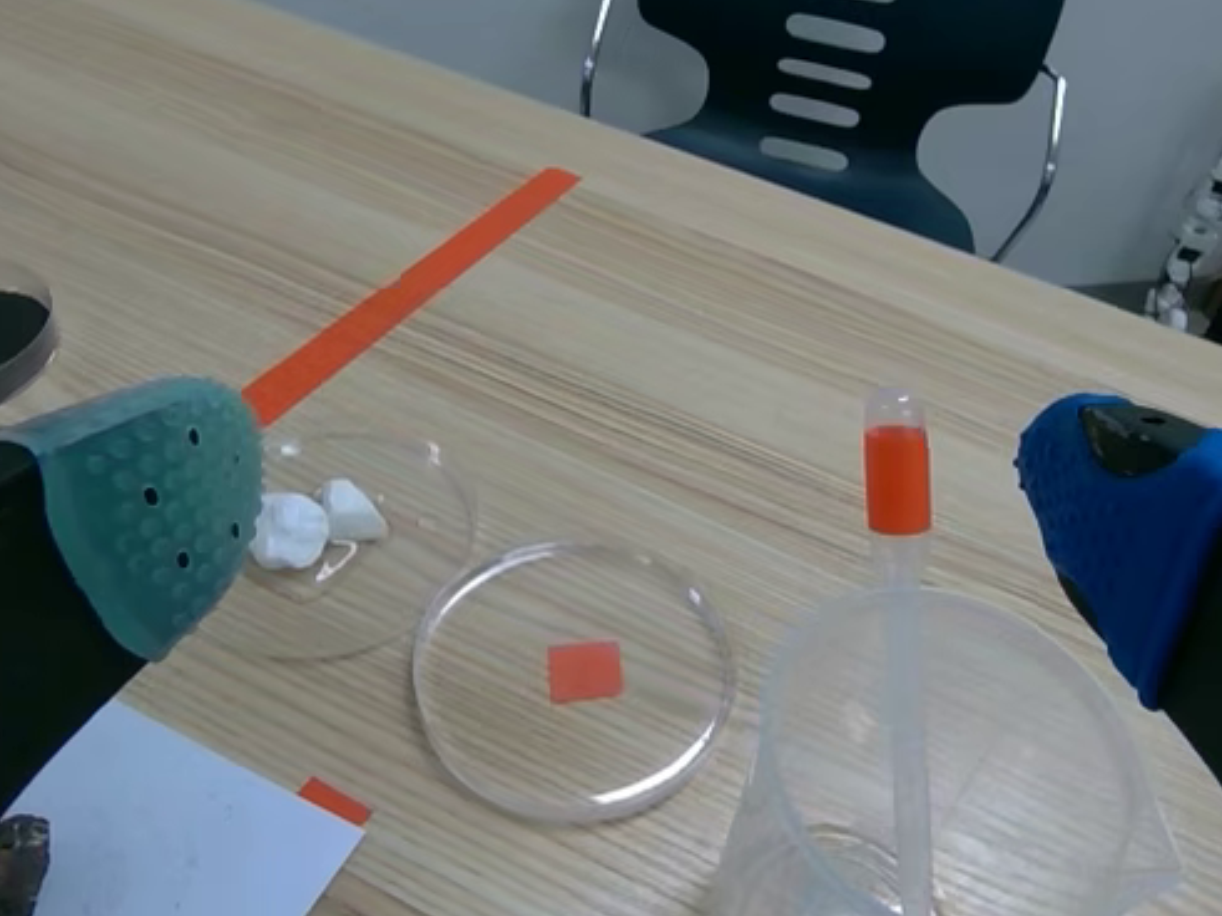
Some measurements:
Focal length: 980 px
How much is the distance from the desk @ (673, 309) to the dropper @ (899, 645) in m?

0.251

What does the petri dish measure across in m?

0.092

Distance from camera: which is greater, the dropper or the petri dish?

petri dish

